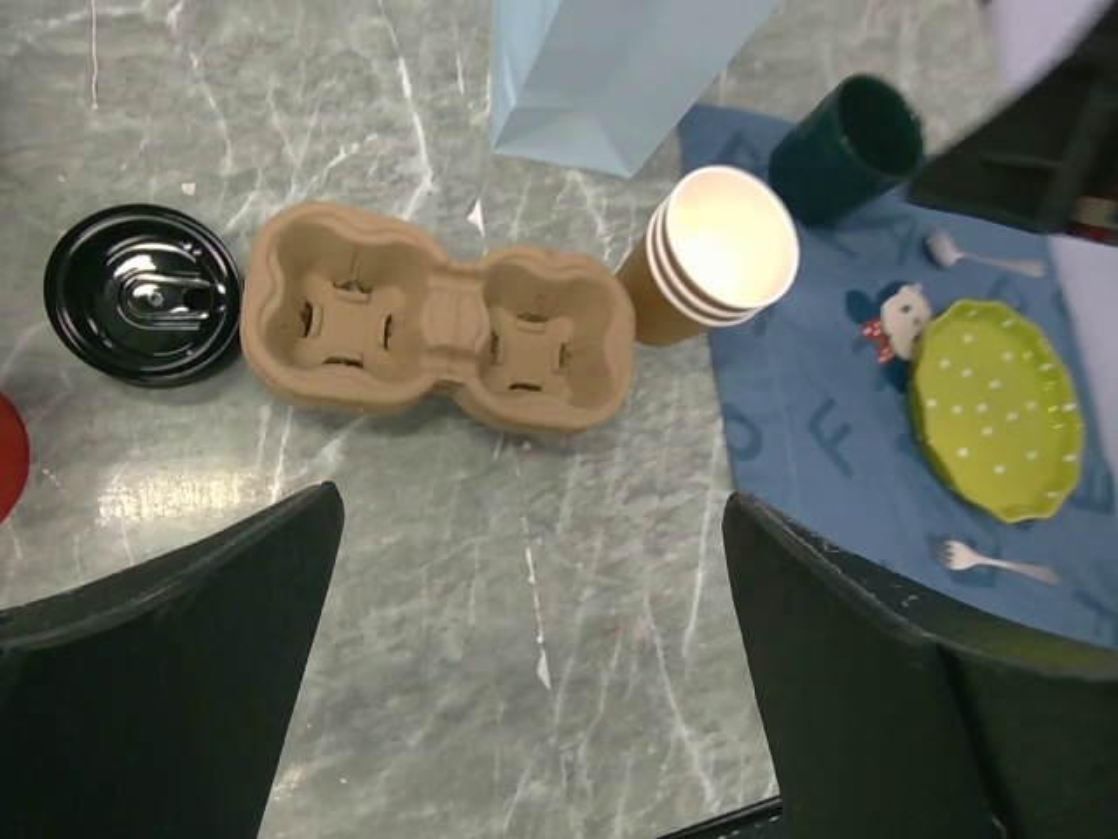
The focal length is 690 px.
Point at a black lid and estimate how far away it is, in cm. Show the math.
Location: (142, 287)
Edges: (137, 383), (147, 205)
Apparent size = √((147 - 137)² + (383 - 205)²) = 178 px
Actual size ≈ 9.2 cm
Distance from the camera = focal length · actual size / apparent size = 690 · 9.2 / 178 = 35.7 cm
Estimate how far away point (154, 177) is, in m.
0.401
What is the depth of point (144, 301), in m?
0.357
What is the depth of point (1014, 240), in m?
0.666
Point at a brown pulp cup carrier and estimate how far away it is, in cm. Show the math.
Location: (362, 318)
Edges: (245, 296), (632, 342)
Apparent size = √((632 - 245)² + (342 - 296)²) = 390 px
Actual size ≈ 21.3 cm
Distance from the camera = focal length · actual size / apparent size = 690 · 21.3 / 390 = 37.7 cm
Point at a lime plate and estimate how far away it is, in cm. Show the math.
Location: (991, 388)
Edges: (966, 301), (1024, 520)
Apparent size = √((1024 - 966)² + (520 - 301)²) = 227 px
Actual size ≈ 19.4 cm
Distance from the camera = focal length · actual size / apparent size = 690 · 19.4 / 227 = 59.0 cm
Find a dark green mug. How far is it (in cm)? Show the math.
Location: (844, 170)
Edges: (809, 116), (883, 192)
Apparent size = √((883 - 809)² + (192 - 116)²) = 106 px
Actual size ≈ 8.0 cm
Distance from the camera = focal length · actual size / apparent size = 690 · 8.0 / 106 = 52.1 cm
